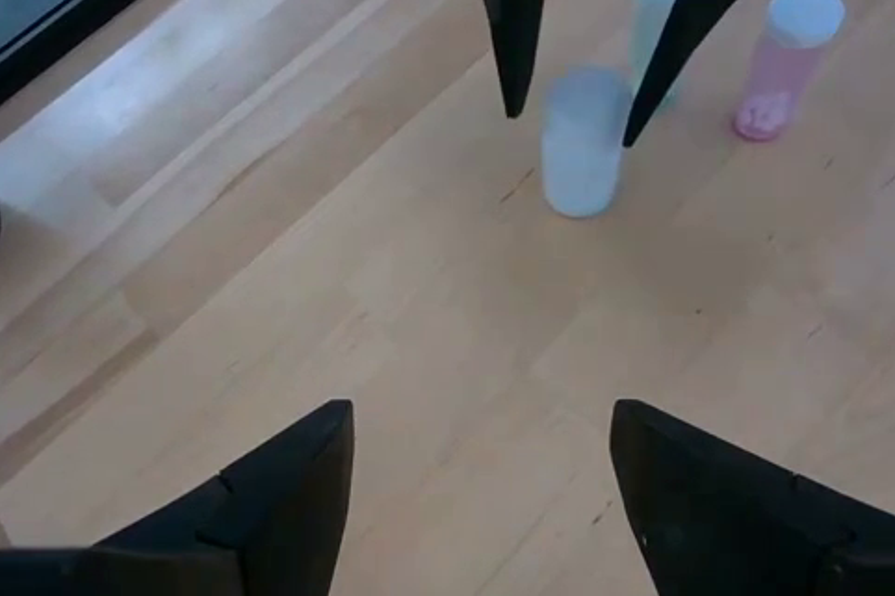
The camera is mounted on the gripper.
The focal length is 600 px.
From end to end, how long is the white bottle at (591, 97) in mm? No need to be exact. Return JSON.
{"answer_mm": 65}
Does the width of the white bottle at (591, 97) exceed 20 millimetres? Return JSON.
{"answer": true}
